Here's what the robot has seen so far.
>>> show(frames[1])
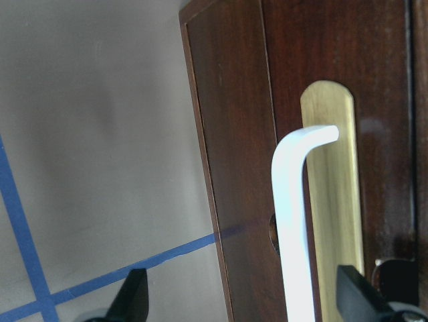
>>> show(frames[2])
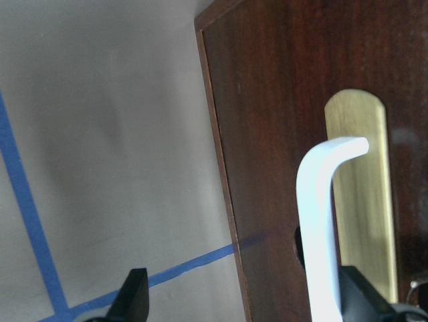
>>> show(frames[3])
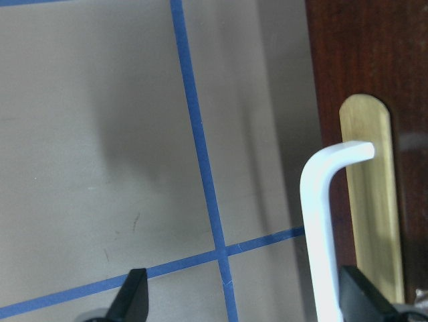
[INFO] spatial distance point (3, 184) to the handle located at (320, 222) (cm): 25
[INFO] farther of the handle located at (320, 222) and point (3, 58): point (3, 58)
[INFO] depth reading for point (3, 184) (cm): 26
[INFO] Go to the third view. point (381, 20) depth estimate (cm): 14
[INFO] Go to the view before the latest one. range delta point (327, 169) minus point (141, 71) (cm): -12
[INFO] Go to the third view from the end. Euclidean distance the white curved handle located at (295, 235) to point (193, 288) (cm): 20
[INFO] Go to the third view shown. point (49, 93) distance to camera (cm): 25
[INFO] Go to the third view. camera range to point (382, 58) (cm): 15
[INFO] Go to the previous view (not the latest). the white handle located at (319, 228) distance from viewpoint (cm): 14
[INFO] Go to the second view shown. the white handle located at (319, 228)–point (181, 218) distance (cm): 17
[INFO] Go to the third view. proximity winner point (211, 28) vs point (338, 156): point (338, 156)
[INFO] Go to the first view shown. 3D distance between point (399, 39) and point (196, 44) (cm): 17
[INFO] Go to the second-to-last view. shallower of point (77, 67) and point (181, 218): point (77, 67)
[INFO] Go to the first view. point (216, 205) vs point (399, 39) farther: point (216, 205)
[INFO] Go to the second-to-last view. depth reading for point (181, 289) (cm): 30
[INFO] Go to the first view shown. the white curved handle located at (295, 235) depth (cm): 15
